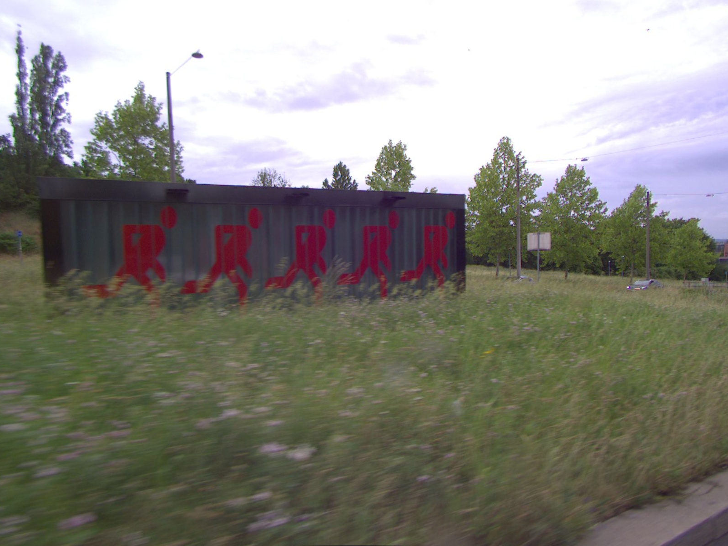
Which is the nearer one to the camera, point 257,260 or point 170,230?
point 170,230

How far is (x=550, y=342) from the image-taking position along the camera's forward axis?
19.0ft

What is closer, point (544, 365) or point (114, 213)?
point (544, 365)

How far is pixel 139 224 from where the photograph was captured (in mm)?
8599

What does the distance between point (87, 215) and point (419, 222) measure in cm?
733

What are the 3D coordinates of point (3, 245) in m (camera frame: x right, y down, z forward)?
(-31.59, -2.36, 38.83)

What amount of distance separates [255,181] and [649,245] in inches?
2012

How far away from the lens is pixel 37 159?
4613 centimetres

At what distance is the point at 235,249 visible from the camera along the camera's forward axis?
9429mm

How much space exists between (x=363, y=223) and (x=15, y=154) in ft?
167

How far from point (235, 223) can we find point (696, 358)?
8.05 meters

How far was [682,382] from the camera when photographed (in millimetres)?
4338

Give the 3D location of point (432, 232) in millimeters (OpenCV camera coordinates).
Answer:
(1767, -1020, 11701)

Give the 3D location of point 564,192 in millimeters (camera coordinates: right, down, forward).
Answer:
(23196, -8963, 52199)

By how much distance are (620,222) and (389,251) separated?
6041cm

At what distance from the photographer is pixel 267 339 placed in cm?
506

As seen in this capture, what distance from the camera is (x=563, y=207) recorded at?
163 ft

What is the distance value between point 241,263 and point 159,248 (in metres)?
1.61

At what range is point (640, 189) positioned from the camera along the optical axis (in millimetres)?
60018

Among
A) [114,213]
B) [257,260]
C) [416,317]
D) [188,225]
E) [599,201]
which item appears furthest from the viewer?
[599,201]

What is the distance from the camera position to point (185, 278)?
9.01 metres

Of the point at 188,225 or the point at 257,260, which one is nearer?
the point at 188,225

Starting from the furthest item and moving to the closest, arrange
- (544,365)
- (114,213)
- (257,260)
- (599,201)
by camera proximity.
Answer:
1. (599,201)
2. (257,260)
3. (114,213)
4. (544,365)
